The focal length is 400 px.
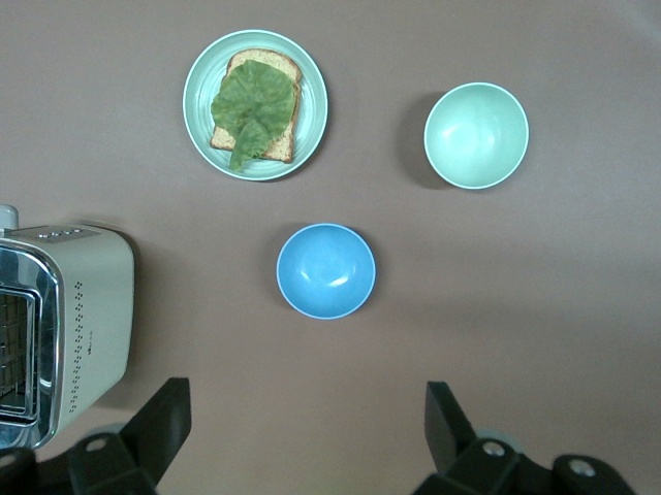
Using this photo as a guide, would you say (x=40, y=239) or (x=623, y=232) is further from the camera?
(x=623, y=232)

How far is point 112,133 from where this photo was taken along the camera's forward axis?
1.900 feet

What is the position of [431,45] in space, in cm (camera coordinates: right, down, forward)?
(13.5, -28.6, 55.1)

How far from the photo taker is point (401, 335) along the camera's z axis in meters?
0.61

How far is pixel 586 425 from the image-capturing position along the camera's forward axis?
0.62 metres

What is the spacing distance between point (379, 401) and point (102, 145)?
57.0 cm

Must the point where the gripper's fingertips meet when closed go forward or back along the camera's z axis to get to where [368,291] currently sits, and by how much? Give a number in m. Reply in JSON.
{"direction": "forward", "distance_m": 0.392}

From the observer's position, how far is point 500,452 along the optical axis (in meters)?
0.10

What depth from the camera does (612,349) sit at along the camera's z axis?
60.7 cm

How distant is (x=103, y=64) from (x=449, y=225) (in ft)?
1.80

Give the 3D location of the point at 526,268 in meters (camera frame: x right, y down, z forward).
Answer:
(0.286, 0.025, 0.593)

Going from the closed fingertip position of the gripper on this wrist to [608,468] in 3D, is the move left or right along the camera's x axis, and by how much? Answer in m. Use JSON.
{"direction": "right", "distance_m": 0.077}

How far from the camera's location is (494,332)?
0.61m

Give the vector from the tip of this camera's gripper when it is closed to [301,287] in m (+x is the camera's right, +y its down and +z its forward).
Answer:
(-0.037, -0.011, 0.420)

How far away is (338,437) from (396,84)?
547 millimetres

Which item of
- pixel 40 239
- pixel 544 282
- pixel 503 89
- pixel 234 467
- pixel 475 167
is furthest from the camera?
pixel 234 467

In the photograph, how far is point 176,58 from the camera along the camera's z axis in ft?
1.84

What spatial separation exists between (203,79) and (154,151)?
12.6cm

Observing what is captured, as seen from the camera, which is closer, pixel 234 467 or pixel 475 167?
pixel 475 167

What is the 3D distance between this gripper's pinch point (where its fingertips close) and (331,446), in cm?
54.1

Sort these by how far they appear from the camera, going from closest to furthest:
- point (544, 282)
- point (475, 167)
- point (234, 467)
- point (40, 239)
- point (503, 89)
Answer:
point (40, 239)
point (503, 89)
point (475, 167)
point (544, 282)
point (234, 467)

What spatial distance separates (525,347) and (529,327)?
32 mm

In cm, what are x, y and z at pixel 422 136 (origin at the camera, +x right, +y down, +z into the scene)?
(12.7, -16.5, 57.1)

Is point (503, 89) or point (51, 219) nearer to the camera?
point (503, 89)

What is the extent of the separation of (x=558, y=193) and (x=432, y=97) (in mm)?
230

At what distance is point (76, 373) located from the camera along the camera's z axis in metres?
0.48

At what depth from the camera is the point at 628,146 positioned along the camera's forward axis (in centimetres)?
56.4
